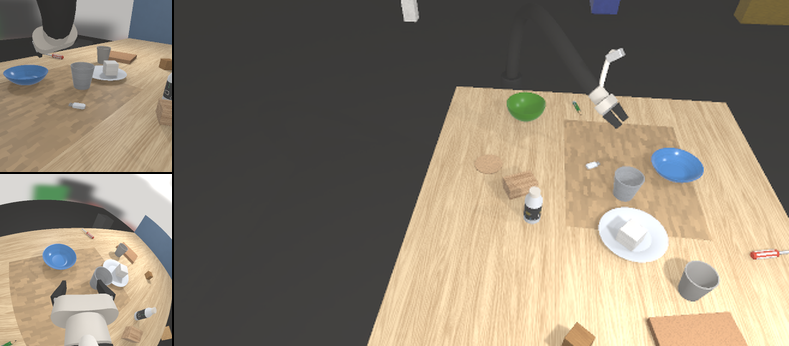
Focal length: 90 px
Estimate the camera's range to the bowl seen at [59, 256].
39.2 cm

From the camera, how far is the block seen at [121, 271]?
40.4 cm

distance from camera to the screwdriver seen at [89, 234]?
59.6 cm

what is distance of the plate seen at [112, 268] to the camera
46.7 cm

How much distance separates the camera from point [49, 212]?
218.4 cm

What is the depth value of point [81, 226]?
212.4 cm

distance from camera to the bottle seen at [144, 313]?
26.6 cm

Does point [149, 282] lie farther from the camera than the cup seen at [102, 275]? Answer yes or no.
yes

